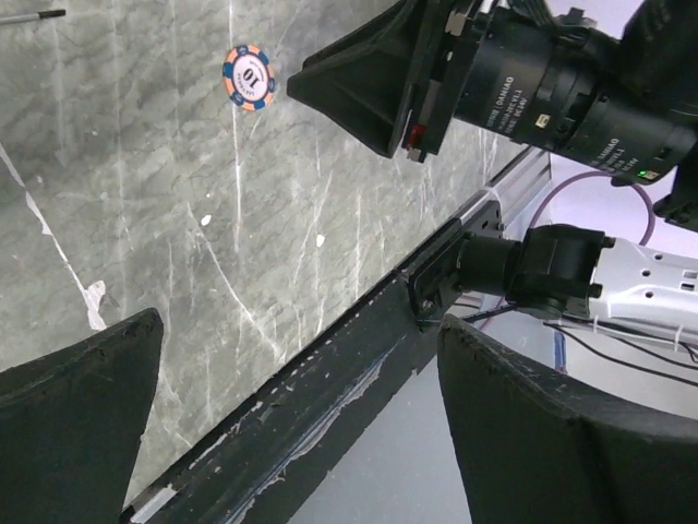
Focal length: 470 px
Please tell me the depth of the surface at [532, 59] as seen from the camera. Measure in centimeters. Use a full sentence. The surface at [532, 59] has a depth from the camera of 21.7 centimeters.
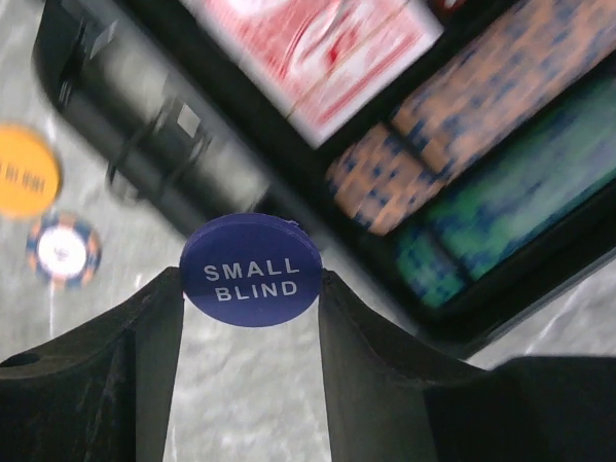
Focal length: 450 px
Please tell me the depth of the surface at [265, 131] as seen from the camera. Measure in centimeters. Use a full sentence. The surface at [265, 131] has a depth from the camera of 18.0 centimeters.
